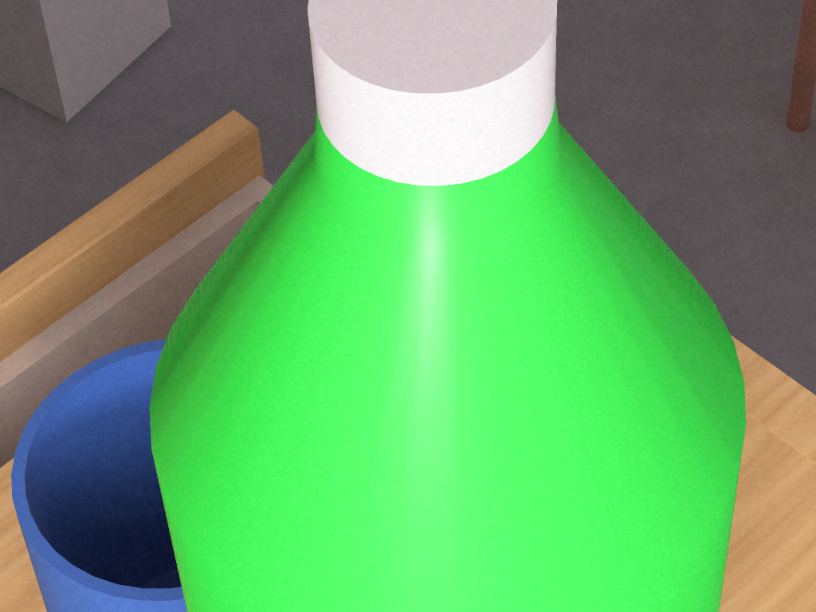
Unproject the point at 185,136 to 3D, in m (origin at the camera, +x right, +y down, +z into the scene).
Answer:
(-0.271, -0.206, 2.666)

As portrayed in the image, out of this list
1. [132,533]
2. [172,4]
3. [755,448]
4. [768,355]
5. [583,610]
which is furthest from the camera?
[172,4]

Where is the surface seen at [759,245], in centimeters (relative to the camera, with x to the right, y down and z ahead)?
(40.4, -7.0, 252.6)

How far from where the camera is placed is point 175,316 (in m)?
0.721

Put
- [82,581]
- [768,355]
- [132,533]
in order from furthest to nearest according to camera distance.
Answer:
[768,355] → [132,533] → [82,581]

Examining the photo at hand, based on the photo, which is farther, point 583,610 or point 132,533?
point 132,533

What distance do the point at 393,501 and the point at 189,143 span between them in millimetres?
429

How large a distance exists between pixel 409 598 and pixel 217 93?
244.7cm

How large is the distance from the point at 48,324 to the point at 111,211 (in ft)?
0.133

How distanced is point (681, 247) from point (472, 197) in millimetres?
2281

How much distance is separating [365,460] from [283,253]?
2.9 centimetres

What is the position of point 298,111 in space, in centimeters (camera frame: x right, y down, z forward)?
(-13.4, -23.9, 268.6)

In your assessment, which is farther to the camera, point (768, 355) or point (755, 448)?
point (768, 355)

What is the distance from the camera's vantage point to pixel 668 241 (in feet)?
8.313

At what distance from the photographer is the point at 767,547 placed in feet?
1.897

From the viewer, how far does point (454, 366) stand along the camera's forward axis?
0.280 meters

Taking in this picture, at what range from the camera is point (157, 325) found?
71.6 cm

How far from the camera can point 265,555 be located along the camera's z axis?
300 millimetres

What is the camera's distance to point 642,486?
297 mm

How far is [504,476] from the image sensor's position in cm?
28.7

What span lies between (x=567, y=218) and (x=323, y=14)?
0.043m

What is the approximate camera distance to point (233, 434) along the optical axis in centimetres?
30.0
